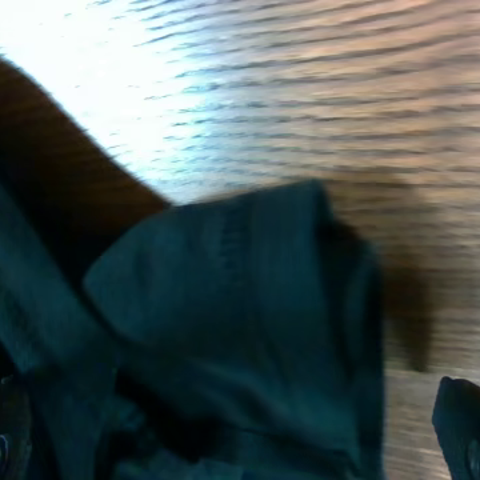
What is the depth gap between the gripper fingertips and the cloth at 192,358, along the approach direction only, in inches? 0.5
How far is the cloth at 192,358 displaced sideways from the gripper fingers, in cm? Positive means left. 1.3
